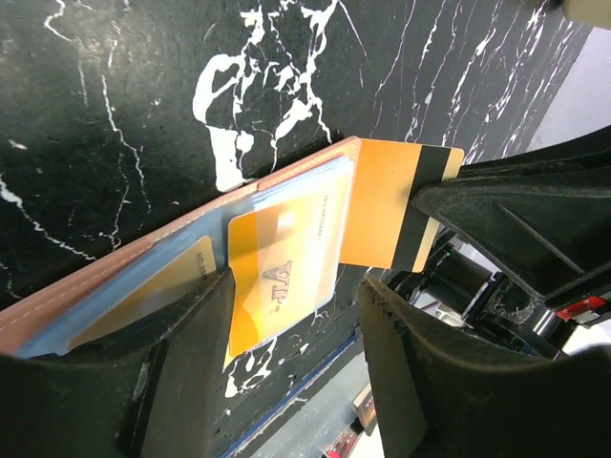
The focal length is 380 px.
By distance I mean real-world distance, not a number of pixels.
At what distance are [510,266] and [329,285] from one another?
0.299 ft

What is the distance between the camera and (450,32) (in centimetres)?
19.2

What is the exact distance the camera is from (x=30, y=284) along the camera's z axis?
9.8cm

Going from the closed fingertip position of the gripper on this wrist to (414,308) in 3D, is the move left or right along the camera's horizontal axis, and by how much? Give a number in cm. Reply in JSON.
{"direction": "right", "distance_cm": 3.4}

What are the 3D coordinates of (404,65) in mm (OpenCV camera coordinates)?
(50, -79, 176)

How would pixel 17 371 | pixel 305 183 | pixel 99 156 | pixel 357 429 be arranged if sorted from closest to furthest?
1. pixel 17 371
2. pixel 99 156
3. pixel 305 183
4. pixel 357 429

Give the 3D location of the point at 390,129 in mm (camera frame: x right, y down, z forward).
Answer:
(49, -55, 200)

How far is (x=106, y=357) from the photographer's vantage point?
0.214 feet

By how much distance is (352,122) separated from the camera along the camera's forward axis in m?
0.170

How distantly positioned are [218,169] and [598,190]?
0.474ft

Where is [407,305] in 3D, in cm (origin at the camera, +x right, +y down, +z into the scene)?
(3.1, 2.1, 10.6)

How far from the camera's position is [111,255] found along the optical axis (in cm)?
10.8

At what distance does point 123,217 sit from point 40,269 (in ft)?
0.081

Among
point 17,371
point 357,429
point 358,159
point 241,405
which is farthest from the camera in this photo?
point 357,429

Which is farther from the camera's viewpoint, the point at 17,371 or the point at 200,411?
the point at 200,411

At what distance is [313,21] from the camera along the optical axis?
12.1 cm

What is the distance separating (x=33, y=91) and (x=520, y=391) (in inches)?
3.95

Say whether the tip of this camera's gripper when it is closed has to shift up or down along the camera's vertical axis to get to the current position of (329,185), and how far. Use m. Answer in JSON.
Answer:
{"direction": "up", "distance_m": 0.038}

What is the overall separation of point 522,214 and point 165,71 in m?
0.157

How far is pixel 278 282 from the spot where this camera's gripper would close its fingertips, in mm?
24

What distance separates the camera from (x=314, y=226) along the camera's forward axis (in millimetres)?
167

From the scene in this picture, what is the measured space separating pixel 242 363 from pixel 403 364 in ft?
0.511

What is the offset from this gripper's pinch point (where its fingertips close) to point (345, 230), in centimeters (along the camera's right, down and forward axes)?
(2.7, -2.0, 5.2)

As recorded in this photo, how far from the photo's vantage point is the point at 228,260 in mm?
144

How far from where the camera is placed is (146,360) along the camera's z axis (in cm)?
6.7

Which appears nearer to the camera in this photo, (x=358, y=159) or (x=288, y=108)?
(x=288, y=108)

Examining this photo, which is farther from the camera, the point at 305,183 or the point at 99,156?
the point at 305,183
